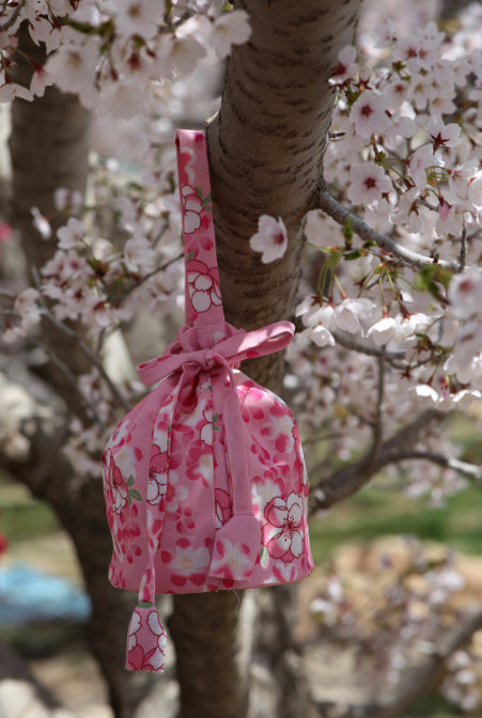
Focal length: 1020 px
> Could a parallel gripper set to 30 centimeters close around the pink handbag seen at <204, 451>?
Yes
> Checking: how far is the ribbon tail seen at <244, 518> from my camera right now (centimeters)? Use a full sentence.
The ribbon tail seen at <244, 518> is at a depth of 87.8 centimeters.
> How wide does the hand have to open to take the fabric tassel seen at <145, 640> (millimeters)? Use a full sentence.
From the image, the width of the fabric tassel seen at <145, 640> is estimated at 33 millimeters.
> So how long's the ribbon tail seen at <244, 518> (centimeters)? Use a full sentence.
The maximum extent of the ribbon tail seen at <244, 518> is roughly 18.4 centimeters.
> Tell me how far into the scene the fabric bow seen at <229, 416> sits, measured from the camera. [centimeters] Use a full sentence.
The distance between the lens and the fabric bow seen at <229, 416> is 90.0 centimeters.
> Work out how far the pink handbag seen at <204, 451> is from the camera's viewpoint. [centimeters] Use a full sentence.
The z-distance from the camera to the pink handbag seen at <204, 451> is 89.7 centimeters.
